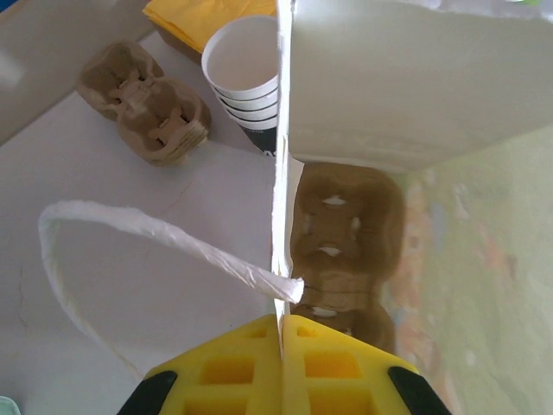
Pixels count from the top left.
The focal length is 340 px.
the brown cup carrier at <162, 117> distance to camera: 0.465 m.
the brown cup carrier at <162, 117> width across: 0.094 m.
